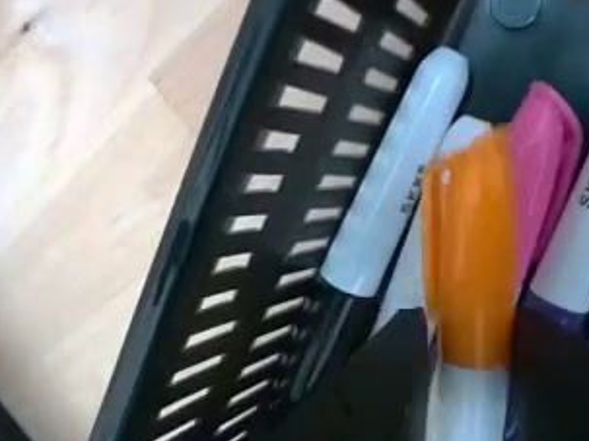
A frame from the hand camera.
Depth reading at the spot at pixel (162, 92)?
Options: 8.6cm | 15.2cm | 27.0cm
15.2cm
Let me know the depth of the orange-capped marker at (469, 311).
Options: 6.7cm | 9.5cm | 13.5cm | 4.7cm
9.5cm
Quick one: the spot at pixel (407, 298) nearer the lens than the spot at pixel (197, 2)?
Options: No | Yes
Yes
The orange-capped marker at (469, 311) from the spot at pixel (32, 127), distance?
Options: 5.9cm | 11.9cm
11.9cm
nearer the camera? the spot at pixel (479, 24) or the spot at pixel (105, 249)
Options: the spot at pixel (479, 24) | the spot at pixel (105, 249)
the spot at pixel (479, 24)
In this picture, how far from the camera is the spot at pixel (142, 45)?
Options: 15.2cm | 5.4cm | 9.0cm | 3.2cm
15.2cm
Give the depth of the spot at pixel (32, 127) relative to the camera.
Options: 3.9cm | 8.0cm | 34.3cm | 16.6cm
16.6cm
